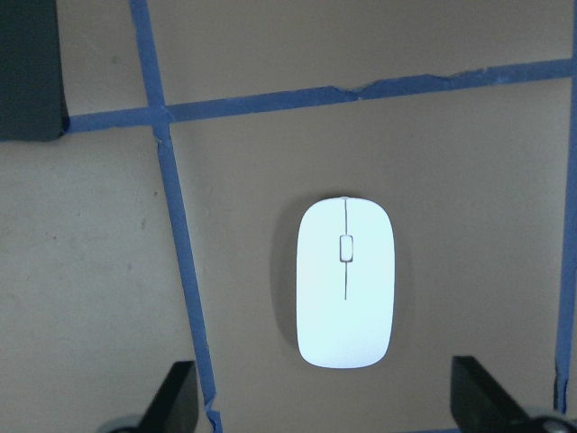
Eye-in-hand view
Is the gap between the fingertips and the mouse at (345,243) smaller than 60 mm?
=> no
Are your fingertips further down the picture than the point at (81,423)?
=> no
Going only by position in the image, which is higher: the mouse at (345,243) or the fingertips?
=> the mouse at (345,243)
